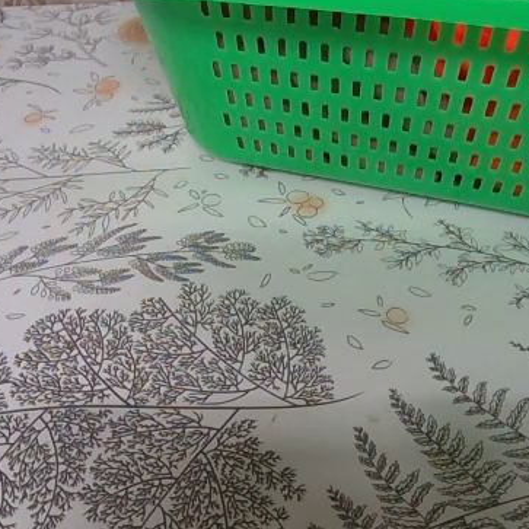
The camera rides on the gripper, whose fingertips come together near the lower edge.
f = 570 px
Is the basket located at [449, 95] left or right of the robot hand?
Hmm, right.
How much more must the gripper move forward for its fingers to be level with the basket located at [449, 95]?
It's 5 inches.
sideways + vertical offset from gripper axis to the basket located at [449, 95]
Shift 2 inches right and 2 inches up.
